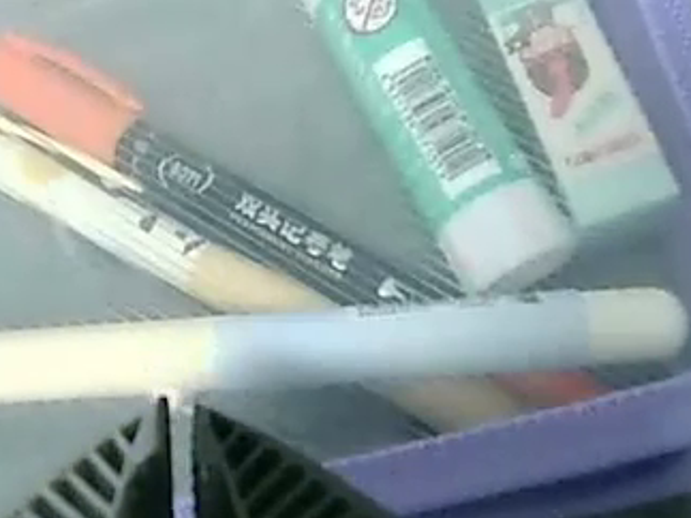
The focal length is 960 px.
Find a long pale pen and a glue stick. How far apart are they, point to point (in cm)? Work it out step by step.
Long pale pen: pixel (229, 349), depth ≈ 14.5 cm
Glue stick: pixel (411, 78), depth ≈ 16.7 cm
Offset in the image plane ≈ 5.5 cm
Depth offset = 16.7 - 14.5 = 2.2 cm
Distance = √(offset in the image plane² + depth offset²) = √(5.5² + 2.2²) = 5.9 cm
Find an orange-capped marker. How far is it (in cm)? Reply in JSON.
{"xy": [187, 193], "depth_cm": 18.4}
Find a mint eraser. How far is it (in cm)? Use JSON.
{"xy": [563, 69], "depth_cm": 16.8}
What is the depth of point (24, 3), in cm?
21.2
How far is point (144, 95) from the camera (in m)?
0.196
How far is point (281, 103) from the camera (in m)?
0.187
